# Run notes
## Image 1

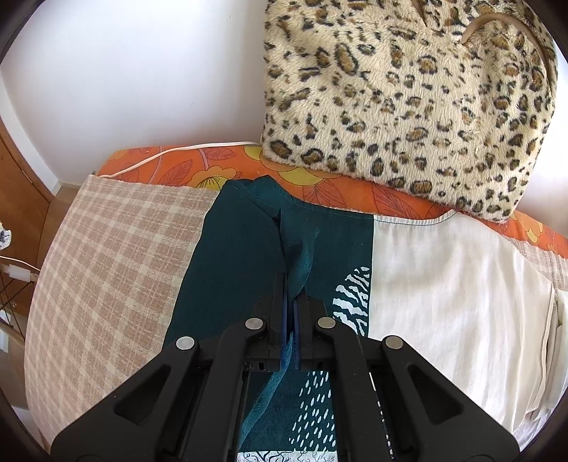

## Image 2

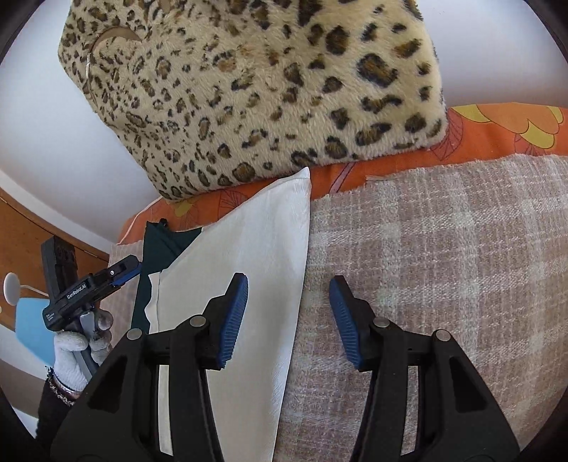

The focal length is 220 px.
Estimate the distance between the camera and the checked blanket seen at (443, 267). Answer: The depth is 9.2 centimeters.
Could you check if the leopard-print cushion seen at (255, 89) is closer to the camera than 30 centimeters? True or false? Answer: True.
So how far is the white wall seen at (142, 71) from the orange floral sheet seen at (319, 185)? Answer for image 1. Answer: About 36.7 centimeters apart.
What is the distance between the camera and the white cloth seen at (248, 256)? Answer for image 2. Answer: It's 14.6 centimeters away.
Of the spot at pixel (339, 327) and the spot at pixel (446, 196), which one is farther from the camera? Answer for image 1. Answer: Probably the spot at pixel (446, 196).
